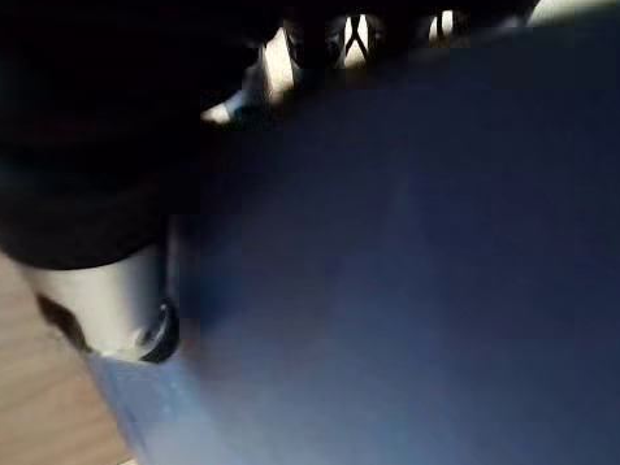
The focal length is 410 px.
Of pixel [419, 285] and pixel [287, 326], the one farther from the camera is pixel [287, 326].
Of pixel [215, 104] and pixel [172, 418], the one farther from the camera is pixel [172, 418].
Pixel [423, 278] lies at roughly 63 millimeters from the camera.
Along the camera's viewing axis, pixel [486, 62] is 50 millimeters out.
